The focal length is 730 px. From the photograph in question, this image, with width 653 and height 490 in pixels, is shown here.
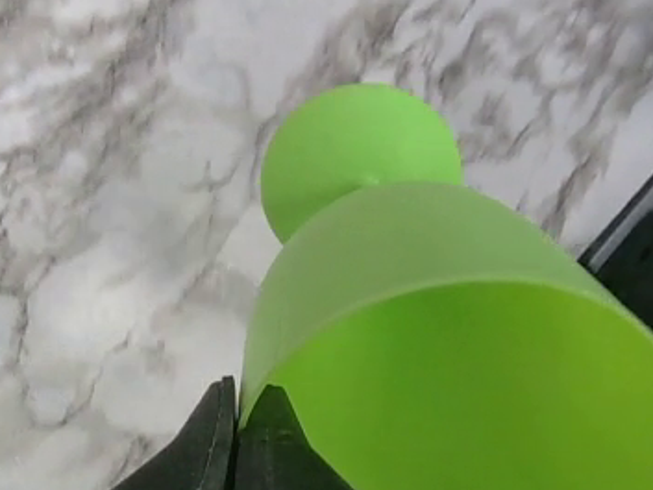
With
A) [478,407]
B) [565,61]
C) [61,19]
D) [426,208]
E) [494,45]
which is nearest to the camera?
[426,208]

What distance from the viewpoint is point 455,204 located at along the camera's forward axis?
0.510 feet

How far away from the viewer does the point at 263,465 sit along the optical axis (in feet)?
0.313

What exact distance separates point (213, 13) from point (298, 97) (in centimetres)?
6.0

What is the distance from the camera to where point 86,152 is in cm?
32.3

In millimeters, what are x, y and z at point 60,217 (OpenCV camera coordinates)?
(-118, -12, 315)

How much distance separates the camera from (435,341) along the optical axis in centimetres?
18.9

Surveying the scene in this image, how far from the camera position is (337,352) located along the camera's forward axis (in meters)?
0.186

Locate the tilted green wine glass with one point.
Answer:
(461, 359)

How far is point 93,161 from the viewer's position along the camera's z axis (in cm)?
32.5

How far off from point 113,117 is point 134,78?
2.1 centimetres

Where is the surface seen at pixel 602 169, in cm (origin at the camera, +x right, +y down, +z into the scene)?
(19.3, -5.2, 52.9)

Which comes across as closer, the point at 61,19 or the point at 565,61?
the point at 61,19

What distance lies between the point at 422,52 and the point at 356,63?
0.050 m

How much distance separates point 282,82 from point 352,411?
0.241 meters

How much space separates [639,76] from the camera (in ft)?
1.833

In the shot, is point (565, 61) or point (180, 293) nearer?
point (180, 293)

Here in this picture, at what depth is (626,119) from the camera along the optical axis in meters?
0.548
